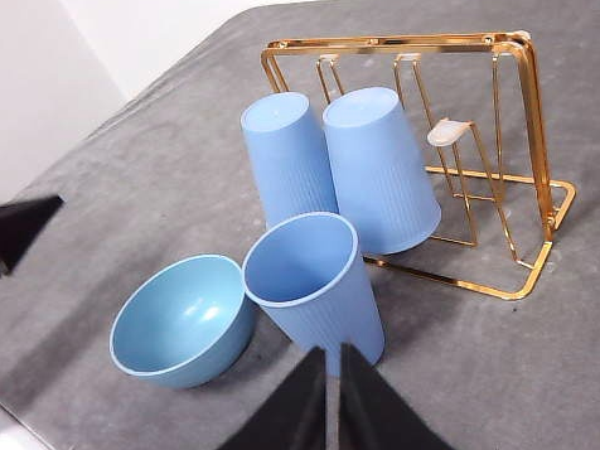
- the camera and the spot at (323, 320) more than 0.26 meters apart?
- yes
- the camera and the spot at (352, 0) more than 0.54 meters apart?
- yes
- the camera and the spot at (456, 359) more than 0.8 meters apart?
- no
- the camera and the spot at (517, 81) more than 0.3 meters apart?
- yes
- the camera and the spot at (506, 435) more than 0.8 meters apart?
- no
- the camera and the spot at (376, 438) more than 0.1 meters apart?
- no
